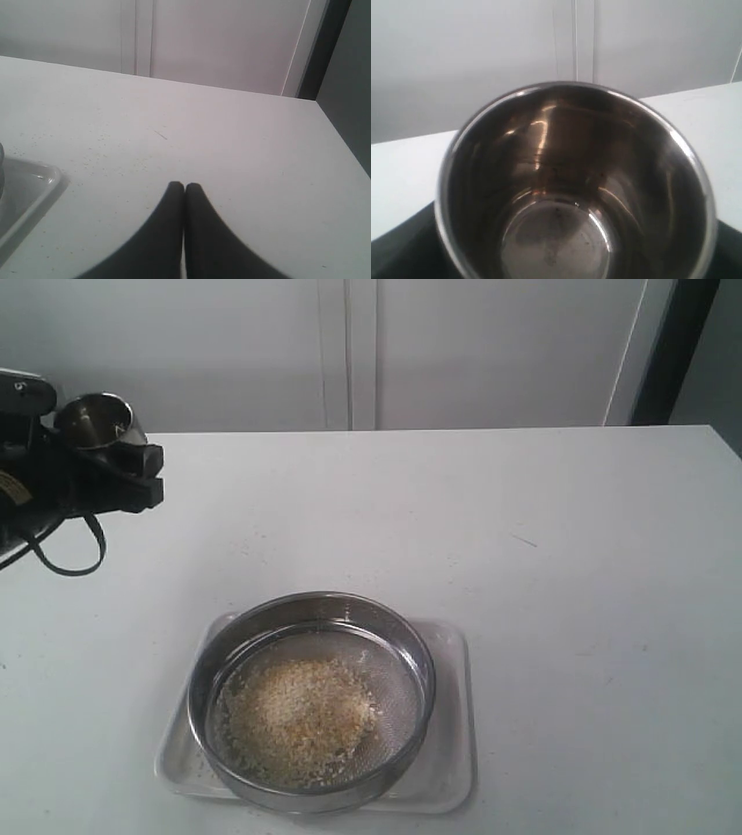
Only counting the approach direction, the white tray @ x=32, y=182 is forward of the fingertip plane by 22.5 cm.
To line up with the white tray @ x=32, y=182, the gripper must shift left.
